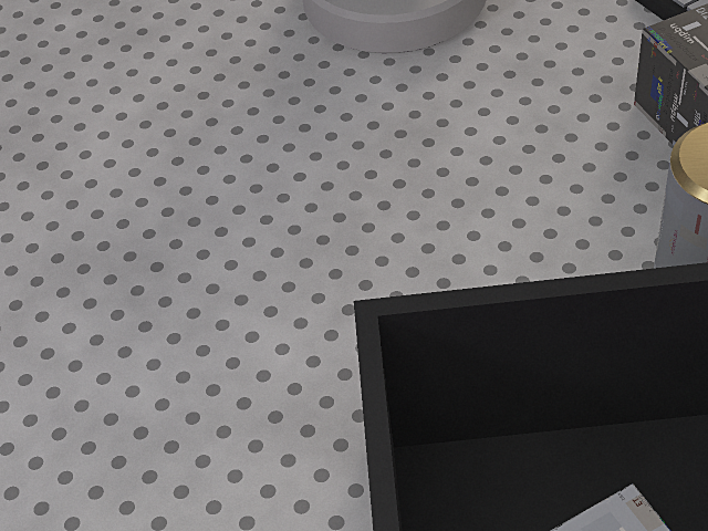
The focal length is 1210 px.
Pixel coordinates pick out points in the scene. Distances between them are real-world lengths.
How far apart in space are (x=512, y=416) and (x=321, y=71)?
340 millimetres

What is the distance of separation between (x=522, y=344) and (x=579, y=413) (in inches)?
2.92

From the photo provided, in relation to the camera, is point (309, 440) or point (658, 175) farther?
point (658, 175)

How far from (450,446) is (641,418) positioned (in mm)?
105

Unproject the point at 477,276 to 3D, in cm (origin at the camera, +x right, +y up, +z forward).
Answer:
(7.6, -0.6, 74.3)

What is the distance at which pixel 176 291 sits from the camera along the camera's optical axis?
756 millimetres

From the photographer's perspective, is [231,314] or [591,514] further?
[231,314]

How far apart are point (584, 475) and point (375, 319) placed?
157 millimetres

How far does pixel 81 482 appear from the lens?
671 mm

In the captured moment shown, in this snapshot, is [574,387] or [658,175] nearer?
[574,387]

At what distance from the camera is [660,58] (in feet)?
2.531

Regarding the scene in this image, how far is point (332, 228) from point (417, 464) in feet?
0.612

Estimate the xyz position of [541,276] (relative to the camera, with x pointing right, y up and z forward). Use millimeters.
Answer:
(114, -6, 738)

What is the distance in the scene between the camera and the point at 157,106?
872 mm

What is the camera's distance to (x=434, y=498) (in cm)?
64.2

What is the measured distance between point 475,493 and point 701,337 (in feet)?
0.470

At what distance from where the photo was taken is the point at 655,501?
2.063 feet

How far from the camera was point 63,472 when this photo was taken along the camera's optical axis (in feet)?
2.219

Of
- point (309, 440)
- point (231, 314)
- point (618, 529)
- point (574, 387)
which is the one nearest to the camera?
point (618, 529)

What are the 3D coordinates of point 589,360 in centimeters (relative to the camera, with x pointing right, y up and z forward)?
(12.0, -4.8, 61.4)

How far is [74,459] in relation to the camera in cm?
68.1

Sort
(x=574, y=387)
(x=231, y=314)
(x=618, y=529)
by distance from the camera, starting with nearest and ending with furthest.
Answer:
(x=618, y=529) < (x=574, y=387) < (x=231, y=314)

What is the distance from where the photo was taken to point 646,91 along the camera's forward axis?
0.805 m
